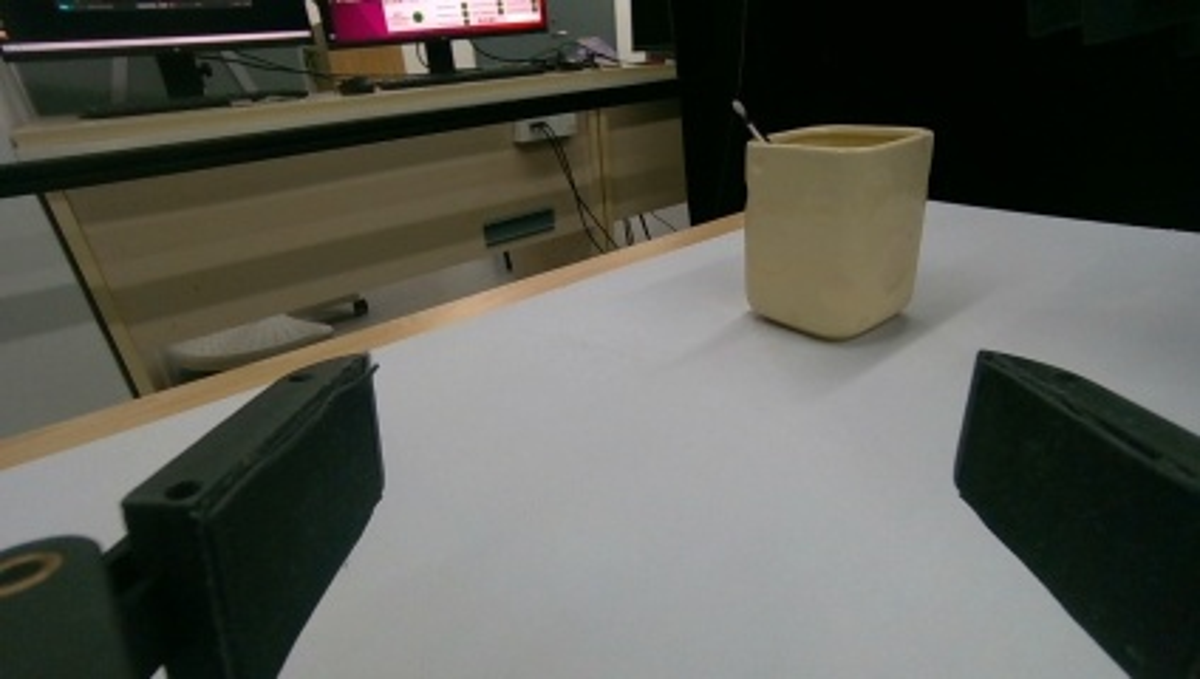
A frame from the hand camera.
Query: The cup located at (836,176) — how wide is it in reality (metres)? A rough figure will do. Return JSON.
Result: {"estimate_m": 0.10}
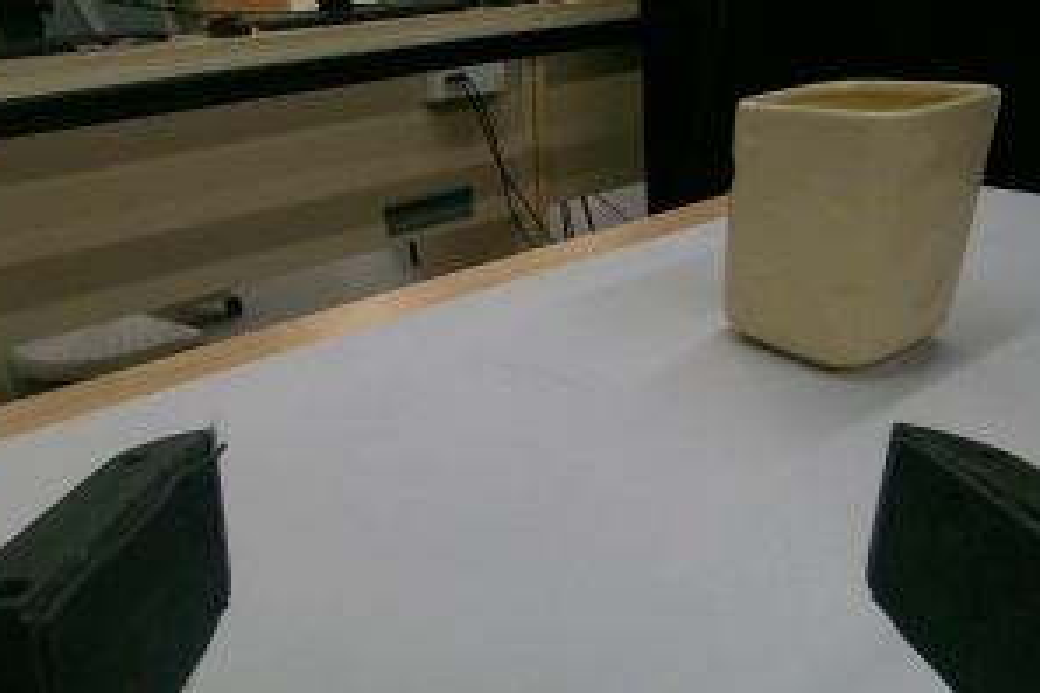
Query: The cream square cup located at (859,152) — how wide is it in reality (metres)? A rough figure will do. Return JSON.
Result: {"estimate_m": 0.10}
